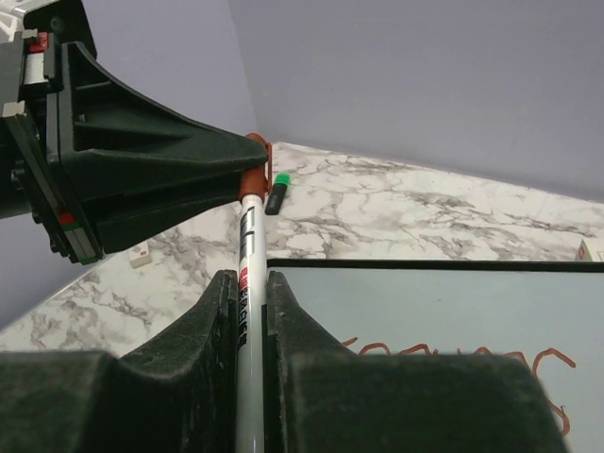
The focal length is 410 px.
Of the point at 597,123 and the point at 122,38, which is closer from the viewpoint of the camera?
the point at 597,123

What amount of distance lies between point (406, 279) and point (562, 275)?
8.2 centimetres

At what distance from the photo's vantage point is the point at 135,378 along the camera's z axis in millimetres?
41

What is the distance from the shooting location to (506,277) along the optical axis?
0.792 feet

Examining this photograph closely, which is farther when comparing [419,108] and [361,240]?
[419,108]

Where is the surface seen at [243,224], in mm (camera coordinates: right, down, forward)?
(-23, -1, 159)

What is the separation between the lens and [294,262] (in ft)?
0.91

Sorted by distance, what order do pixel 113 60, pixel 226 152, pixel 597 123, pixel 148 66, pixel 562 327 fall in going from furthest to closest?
pixel 148 66
pixel 113 60
pixel 597 123
pixel 562 327
pixel 226 152

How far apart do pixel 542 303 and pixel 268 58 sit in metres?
0.70

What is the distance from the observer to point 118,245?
18.1 cm

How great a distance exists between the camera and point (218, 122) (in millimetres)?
821

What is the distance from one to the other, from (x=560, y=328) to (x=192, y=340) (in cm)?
22.7

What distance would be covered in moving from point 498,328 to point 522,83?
0.45 metres

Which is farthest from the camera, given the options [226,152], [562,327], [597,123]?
[597,123]

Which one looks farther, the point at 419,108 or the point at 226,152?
the point at 419,108

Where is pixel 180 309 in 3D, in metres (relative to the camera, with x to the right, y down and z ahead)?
(-0.160, 0.108, 0.525)

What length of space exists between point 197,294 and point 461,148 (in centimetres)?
46.5

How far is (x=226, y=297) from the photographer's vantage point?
0.12 meters

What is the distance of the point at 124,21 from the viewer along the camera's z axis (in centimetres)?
61.5

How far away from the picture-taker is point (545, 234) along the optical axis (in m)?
0.54

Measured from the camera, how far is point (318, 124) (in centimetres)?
81.3

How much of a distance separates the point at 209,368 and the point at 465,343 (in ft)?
0.70

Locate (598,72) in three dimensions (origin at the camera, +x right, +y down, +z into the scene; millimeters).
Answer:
(351, -184, 512)
